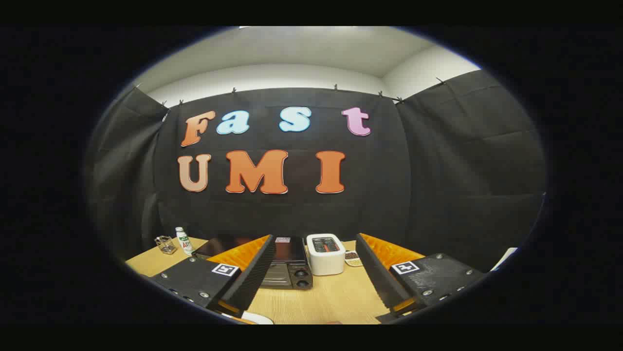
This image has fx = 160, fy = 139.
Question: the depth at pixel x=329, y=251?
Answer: The z-distance from the camera to pixel x=329, y=251 is 20.8 in.

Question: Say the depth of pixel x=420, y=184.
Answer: Measured from the camera, pixel x=420, y=184 is 34.9 in away.

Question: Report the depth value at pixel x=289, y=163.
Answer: Pixel x=289, y=163 is at a depth of 35.1 in.

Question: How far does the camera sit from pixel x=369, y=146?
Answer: The estimated depth of pixel x=369, y=146 from the camera is 37.8 in.

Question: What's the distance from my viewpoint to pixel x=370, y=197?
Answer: The distance from the camera to pixel x=370, y=197 is 36.2 in.

